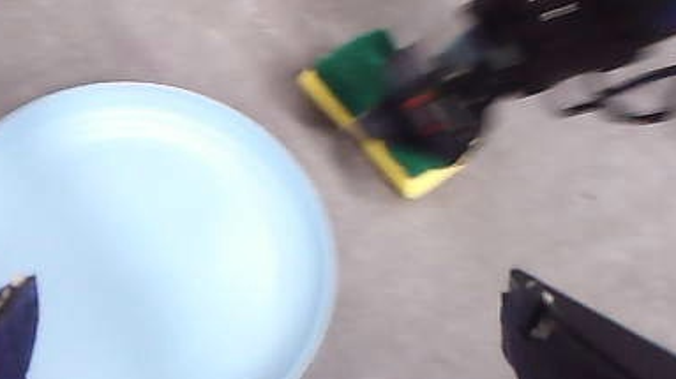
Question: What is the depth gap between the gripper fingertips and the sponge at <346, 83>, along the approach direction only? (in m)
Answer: About 0.366 m along the axis.

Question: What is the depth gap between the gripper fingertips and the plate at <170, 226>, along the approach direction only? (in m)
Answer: About 0.283 m along the axis.

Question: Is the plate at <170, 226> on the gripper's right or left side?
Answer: The answer is left.

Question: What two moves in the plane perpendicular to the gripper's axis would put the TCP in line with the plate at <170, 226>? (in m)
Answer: To line the gripper up with the plate at <170, 226> in its own frame, it should move 0.056 m to the left and 0.129 m down.

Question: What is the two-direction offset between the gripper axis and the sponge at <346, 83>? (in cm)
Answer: It's 4.7 cm to the right and 7.1 cm down in the gripper's frame.

